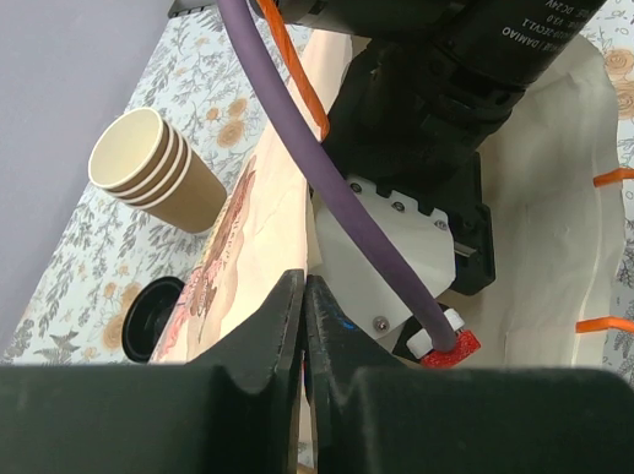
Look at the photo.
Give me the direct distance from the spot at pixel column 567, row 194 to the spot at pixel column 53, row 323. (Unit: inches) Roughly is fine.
Roughly 23 in.
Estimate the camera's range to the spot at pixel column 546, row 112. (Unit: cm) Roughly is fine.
Roughly 24 cm.
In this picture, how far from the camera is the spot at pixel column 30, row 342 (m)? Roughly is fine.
Roughly 0.58 m.
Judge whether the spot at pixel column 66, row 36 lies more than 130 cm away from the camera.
No.
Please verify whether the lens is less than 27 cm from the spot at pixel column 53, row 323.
No.
